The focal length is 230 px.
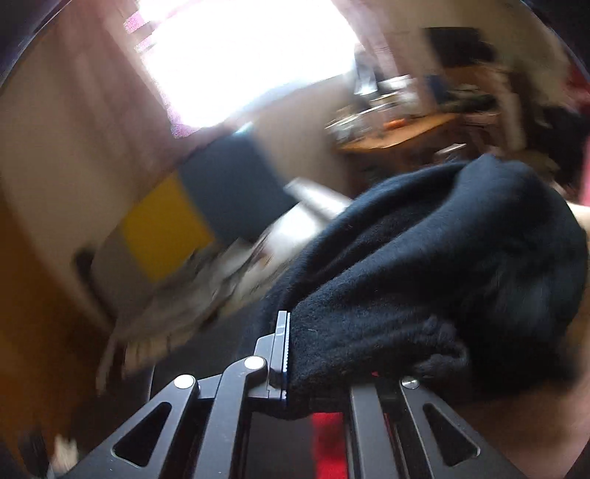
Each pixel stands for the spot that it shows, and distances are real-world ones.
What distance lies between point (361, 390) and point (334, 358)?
15 mm

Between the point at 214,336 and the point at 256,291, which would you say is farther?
the point at 256,291

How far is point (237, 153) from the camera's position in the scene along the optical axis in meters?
0.80

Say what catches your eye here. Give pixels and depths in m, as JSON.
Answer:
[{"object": "dark navy fleece garment", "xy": [443, 276], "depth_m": 0.081}]

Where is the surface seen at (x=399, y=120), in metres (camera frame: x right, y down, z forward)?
(0.503, -0.641, 0.832)

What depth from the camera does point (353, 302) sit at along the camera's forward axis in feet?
0.31

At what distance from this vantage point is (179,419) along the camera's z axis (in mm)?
47

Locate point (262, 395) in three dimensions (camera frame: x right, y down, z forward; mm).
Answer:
(-11, 49, 67)

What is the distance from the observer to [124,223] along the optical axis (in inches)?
30.36

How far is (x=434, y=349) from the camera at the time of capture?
2.64 inches

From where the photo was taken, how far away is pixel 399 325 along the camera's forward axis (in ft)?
0.25

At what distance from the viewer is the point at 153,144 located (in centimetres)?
71.9

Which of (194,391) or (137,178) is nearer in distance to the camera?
(194,391)

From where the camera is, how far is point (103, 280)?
0.84 meters

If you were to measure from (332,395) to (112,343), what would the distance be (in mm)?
1207

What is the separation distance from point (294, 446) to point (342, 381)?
0.21 metres

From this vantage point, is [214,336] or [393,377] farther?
[214,336]

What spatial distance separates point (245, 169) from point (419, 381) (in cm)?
89.1
